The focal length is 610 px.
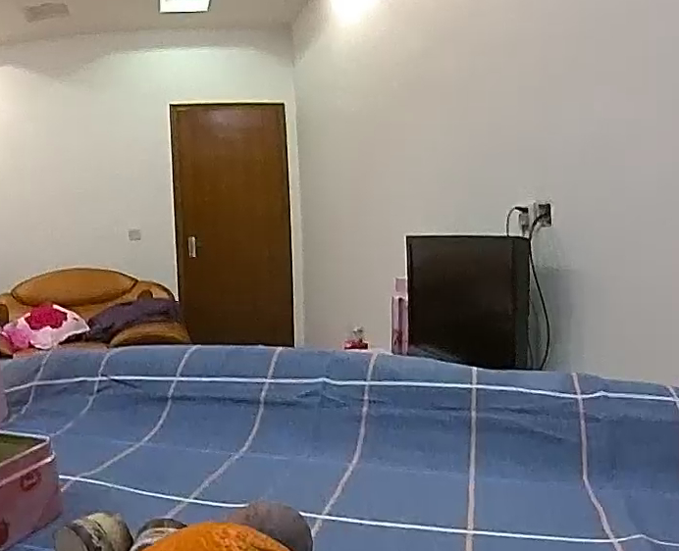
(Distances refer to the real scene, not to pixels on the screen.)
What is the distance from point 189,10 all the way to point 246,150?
120.5 cm

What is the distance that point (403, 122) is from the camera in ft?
9.121

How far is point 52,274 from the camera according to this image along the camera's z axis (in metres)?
3.890

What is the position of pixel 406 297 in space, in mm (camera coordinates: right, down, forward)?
(264, 80, 2380)

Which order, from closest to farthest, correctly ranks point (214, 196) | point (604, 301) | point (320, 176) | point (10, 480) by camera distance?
point (10, 480), point (604, 301), point (320, 176), point (214, 196)

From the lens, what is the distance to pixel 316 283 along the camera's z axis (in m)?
4.376

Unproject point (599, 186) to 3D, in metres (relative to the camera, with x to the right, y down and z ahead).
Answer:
(0.705, -0.276, 1.529)

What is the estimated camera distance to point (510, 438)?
1.448 ft

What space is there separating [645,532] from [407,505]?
157 mm

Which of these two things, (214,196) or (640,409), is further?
(214,196)

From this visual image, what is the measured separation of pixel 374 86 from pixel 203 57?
2.006 m

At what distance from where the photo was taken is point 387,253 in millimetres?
3068

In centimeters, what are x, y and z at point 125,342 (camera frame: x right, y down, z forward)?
(-123.3, 36.7, 331.9)

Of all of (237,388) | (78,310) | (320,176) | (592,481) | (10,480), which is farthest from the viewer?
(320,176)

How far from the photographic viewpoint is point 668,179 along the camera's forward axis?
1264 mm

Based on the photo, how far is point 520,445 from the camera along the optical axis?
436 mm

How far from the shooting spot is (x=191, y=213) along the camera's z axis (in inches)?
177.11

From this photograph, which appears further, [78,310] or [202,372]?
[78,310]

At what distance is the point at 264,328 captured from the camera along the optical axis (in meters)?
4.693

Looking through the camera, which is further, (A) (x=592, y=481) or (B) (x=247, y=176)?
(B) (x=247, y=176)

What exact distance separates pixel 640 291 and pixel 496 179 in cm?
78.8

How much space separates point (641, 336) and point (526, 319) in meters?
0.383

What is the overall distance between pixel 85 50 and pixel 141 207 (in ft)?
4.566
